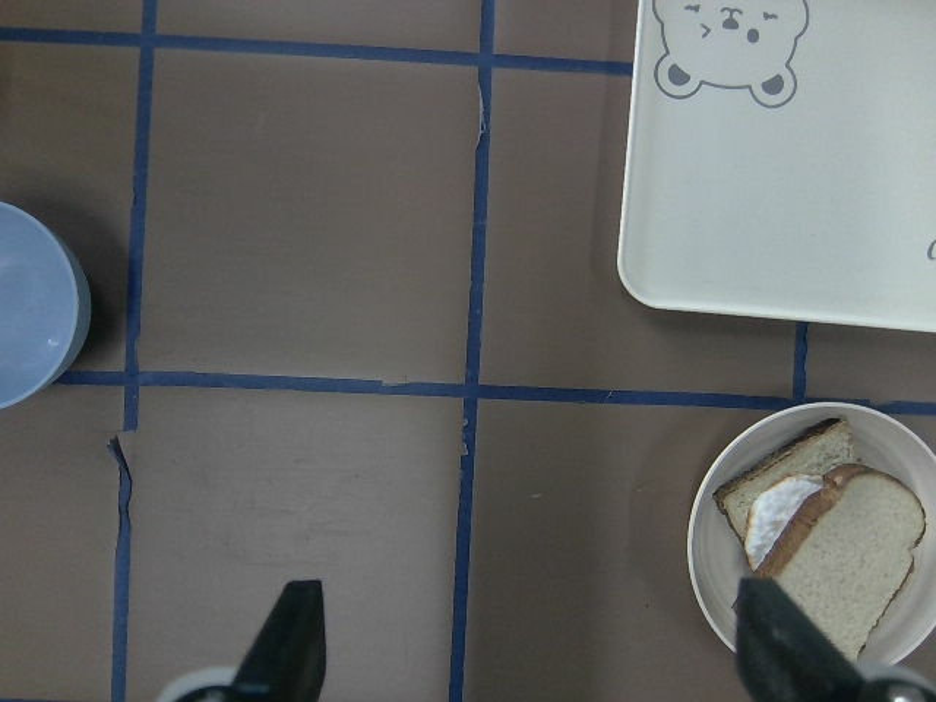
Prompt: Tell me the distance from the camera to the bread at (824, 446). I need it in centimetres. No need to be exact. Say it as you would aloud.
Response: forty-eight centimetres

Prompt: wrist view, how much up or down to line the jaws with the blue bowl at (44, 284) (centimetres)? No need to be exact. Say it as you would aloud.
Response: up: seven centimetres

Prompt: What do the fingertips have to move, sideways, up/down and forward/back, to reach the tray at (781, 171) (centimetres)? No need to be exact. Say it as you would aloud.
Response: right: twenty-one centimetres, then up: fifteen centimetres, then forward: thirty-five centimetres

Prompt: If the gripper were to line up with the blue bowl at (44, 284), would it shift left or right?
Response: left

